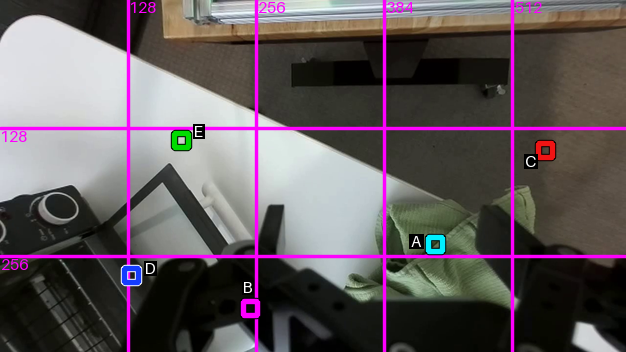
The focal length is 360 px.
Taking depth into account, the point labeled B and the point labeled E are 16.9 inches apart.
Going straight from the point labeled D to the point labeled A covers 15.9 inches.
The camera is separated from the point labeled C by 43.0 inches.
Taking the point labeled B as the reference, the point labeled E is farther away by 15.2 inches.
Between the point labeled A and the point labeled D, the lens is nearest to the point labeled A.
